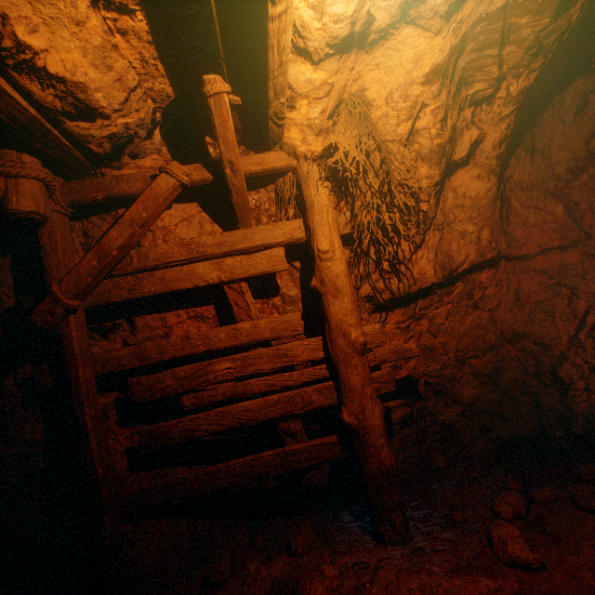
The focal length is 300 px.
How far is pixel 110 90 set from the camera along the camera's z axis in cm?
233

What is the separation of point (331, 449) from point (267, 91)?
333cm

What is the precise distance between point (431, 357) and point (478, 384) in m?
0.74

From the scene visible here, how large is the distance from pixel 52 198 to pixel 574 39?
17.7ft

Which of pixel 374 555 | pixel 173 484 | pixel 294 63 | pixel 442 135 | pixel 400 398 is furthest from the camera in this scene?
pixel 400 398

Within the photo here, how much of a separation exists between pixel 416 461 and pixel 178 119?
4860 mm

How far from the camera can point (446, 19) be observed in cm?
239

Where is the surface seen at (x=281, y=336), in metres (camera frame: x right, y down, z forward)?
(-0.17, 0.40, 3.11)

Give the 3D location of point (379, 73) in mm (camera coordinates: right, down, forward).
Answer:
(771, -2095, 2787)

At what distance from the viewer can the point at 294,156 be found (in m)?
3.09

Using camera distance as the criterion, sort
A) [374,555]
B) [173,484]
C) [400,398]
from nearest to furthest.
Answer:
[374,555], [173,484], [400,398]

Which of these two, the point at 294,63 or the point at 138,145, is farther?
the point at 138,145

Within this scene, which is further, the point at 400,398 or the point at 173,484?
the point at 400,398

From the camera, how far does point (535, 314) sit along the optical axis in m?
4.11

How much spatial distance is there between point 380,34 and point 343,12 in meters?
0.57

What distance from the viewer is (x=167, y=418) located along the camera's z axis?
3303 millimetres

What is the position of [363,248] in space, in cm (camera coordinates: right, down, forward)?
(80, -60, 365)

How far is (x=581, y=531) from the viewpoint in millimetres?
2555

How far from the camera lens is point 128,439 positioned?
3.16 meters

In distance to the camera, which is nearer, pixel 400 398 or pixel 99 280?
pixel 99 280

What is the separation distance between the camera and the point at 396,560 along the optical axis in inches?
100

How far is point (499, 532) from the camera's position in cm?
253

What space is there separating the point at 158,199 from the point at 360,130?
2.03m
